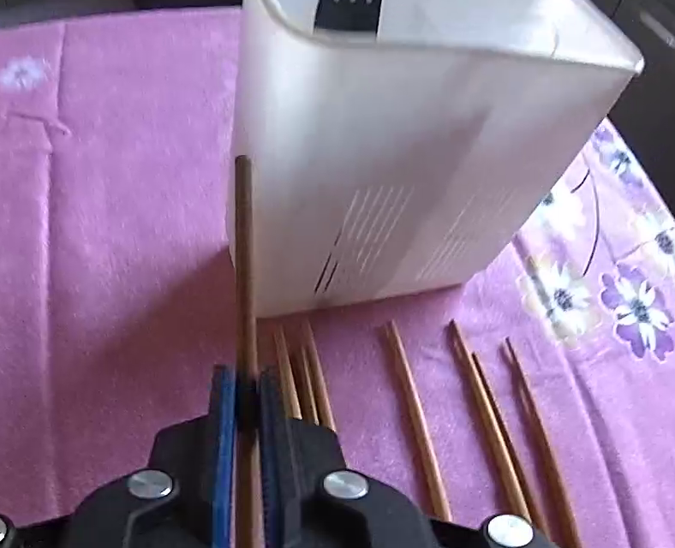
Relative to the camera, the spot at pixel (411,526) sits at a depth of 0.07 meters.
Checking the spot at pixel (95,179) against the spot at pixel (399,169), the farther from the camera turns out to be the spot at pixel (95,179).
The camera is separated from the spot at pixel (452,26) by 0.19 meters.
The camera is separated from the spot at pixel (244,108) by 0.17 meters.
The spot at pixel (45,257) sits 0.24 meters from the camera.
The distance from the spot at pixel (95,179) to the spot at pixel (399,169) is 0.18 meters.
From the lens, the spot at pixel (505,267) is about 0.31 meters away.
